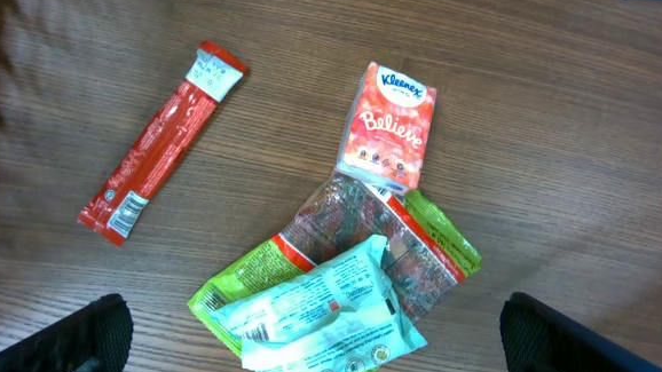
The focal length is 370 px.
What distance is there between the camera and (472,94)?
283 mm

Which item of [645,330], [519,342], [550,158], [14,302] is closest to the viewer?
[519,342]

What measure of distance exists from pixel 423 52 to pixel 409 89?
0.161 ft

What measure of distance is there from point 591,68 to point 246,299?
315 mm

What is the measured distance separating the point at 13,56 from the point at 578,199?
0.427 m

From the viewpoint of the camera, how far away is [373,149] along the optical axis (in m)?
0.231

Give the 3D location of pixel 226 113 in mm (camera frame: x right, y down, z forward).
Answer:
(-73, -51, 258)

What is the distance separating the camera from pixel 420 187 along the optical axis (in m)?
0.286

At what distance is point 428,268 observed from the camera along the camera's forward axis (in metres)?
0.268

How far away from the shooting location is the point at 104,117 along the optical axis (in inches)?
9.66

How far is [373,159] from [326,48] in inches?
3.63

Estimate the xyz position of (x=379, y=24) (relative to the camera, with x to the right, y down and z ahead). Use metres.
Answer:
(0.035, -0.116, 0.267)

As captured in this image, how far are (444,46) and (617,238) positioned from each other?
219 mm

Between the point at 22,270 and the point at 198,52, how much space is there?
19.4cm

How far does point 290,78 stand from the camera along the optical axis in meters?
0.262

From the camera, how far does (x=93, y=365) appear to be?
0.265 feet

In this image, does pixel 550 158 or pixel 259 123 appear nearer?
pixel 259 123

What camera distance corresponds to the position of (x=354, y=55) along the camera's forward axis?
266mm

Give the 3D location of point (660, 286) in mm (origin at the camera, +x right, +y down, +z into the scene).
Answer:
(285, 87, 330)

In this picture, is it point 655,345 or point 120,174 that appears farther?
point 655,345

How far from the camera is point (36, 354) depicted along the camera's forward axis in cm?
6.4

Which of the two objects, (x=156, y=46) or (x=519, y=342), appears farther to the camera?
(x=156, y=46)

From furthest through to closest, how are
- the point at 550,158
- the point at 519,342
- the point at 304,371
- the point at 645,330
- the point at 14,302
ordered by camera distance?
the point at 645,330, the point at 550,158, the point at 14,302, the point at 304,371, the point at 519,342
